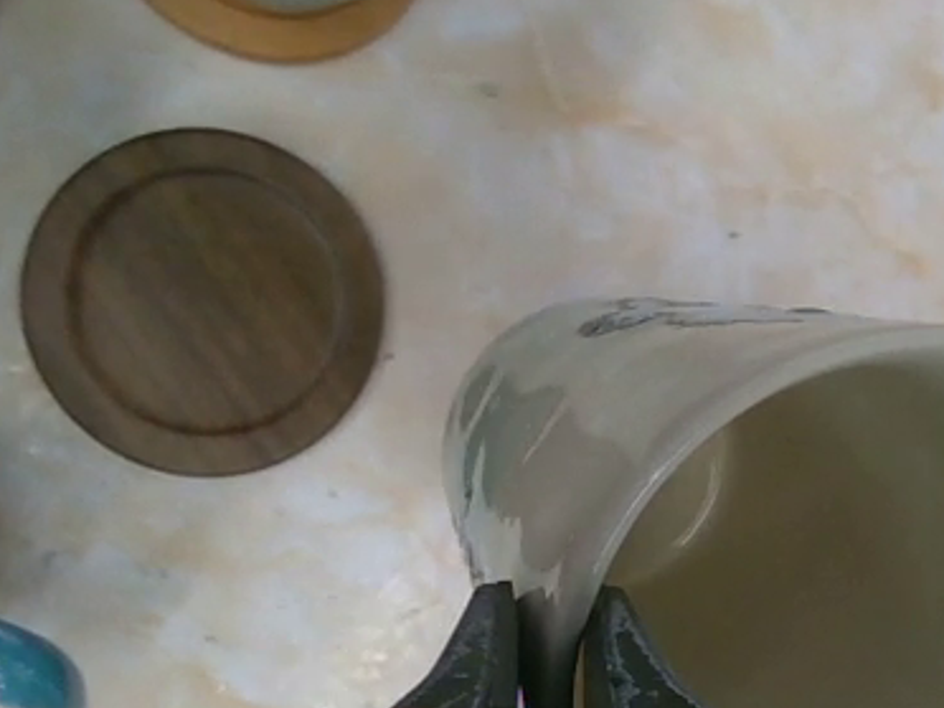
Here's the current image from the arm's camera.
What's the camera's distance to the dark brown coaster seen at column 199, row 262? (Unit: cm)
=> 28.4 cm
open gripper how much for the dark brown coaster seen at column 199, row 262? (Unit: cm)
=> 8.9 cm
